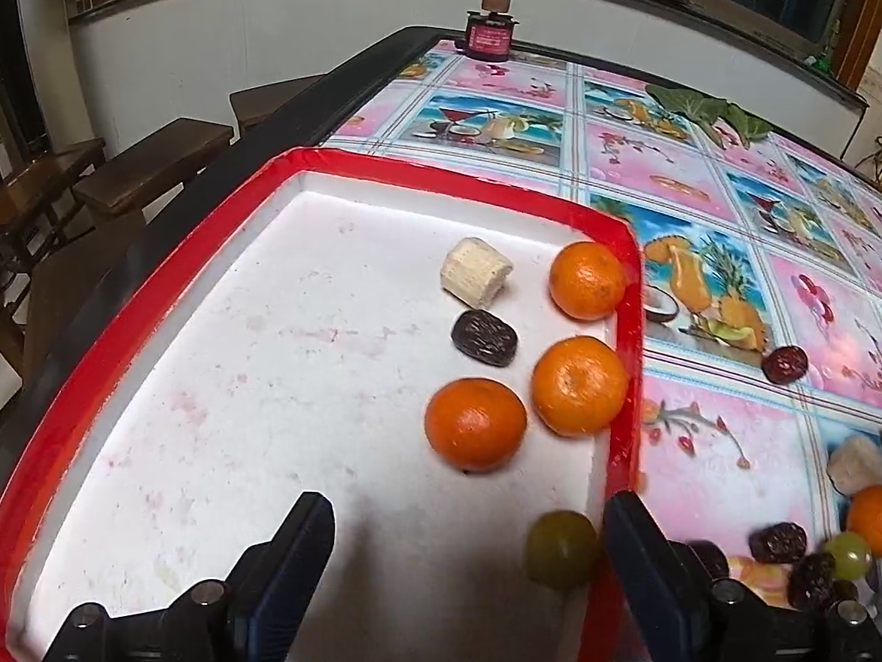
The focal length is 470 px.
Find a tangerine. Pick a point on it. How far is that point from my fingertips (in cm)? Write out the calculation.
Where the fingertips would meet: pixel (467, 498), depth ≈ 13.1 cm
Tangerine: pixel (475, 421), depth ≈ 14.5 cm
Ahead = object depth - fingertip depth = 14.5 - 13.1 = 1.4 cm
Right of the fingertips ≈ 0.3 cm
Down from the fingertips ≈ -2.1 cm
Straight-line distance = √(ahead² + right² + down²) = √(1.4² + 0.3² + (-2.1)²) = 2.5 cm
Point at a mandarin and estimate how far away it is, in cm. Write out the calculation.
Position in the image: (585, 275)
Edge pixels: (548, 280), (625, 280)
Size in pixels = 625 - 548 = 77 px
Physical size ≈ 3.5 cm
Depth = focal length · physical size / size in pixels = 470 · 3.5 / 77 = 21.4 cm
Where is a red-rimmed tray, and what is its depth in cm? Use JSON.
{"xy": [241, 295], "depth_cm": 20.2}
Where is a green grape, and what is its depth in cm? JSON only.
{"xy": [848, 543], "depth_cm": 14.1}
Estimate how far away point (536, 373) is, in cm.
16.7
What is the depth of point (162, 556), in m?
0.128
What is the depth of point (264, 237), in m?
0.229
